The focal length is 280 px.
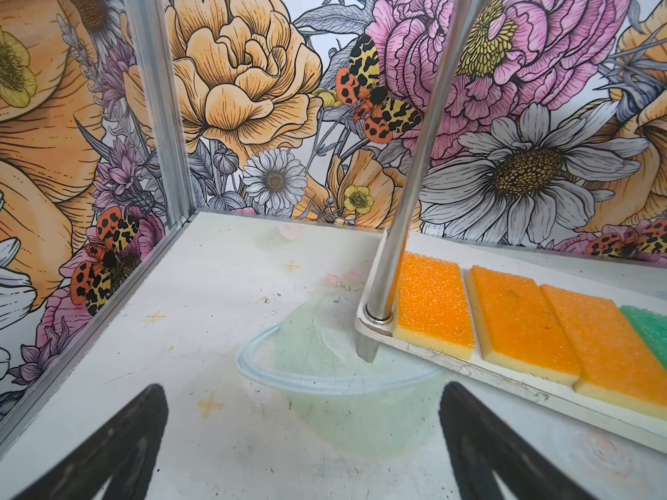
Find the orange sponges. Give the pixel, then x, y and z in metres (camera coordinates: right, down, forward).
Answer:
(433, 299), at (0.100, 0.046, 0.301)

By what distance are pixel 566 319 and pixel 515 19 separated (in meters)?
0.379

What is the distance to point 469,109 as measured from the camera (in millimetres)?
472

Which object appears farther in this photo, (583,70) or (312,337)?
(583,70)

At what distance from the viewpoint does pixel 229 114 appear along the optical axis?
1.569 feet

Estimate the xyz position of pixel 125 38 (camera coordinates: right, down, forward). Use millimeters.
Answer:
(-298, -284, 364)

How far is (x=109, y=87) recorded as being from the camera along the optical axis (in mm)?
348

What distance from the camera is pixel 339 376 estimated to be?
315 mm

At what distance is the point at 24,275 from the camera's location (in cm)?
26.8

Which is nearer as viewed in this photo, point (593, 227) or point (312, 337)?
point (312, 337)

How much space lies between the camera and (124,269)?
0.425m

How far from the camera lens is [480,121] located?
481 millimetres

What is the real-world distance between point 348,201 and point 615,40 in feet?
1.400

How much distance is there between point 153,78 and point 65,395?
0.426 metres

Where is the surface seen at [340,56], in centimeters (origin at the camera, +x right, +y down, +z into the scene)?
(0.9, -28.1, 43.0)

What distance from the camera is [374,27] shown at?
0.411 meters

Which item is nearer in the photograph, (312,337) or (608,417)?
(608,417)

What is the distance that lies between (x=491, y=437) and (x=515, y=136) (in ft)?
1.767
